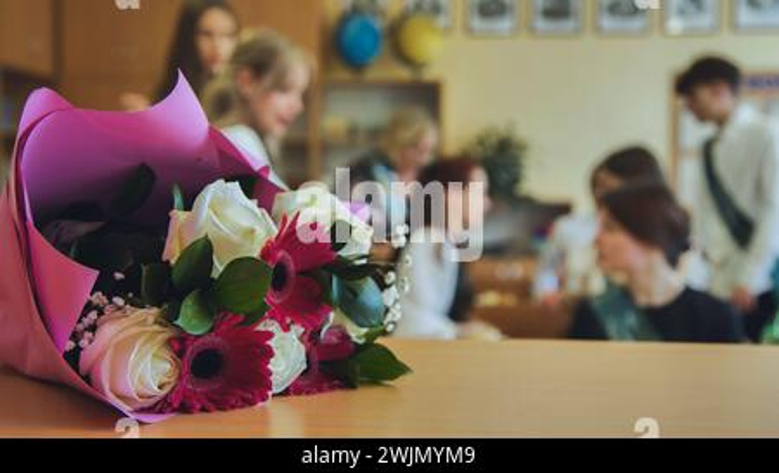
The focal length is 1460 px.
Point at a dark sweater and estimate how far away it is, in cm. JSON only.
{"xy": [674, 321], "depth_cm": 357.9}
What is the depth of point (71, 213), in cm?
211.1
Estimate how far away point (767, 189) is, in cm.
496.5
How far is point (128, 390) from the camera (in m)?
1.989
